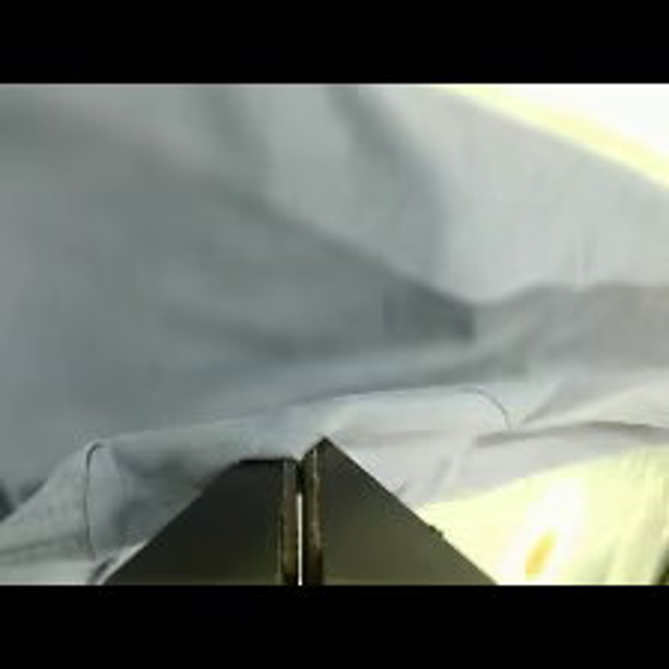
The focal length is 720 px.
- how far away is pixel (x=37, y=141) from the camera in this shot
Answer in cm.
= 18.5
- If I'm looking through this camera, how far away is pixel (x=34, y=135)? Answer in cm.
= 18.5
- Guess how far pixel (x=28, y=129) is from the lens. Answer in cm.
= 18.3
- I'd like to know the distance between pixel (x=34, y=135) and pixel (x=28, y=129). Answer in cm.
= 0.2
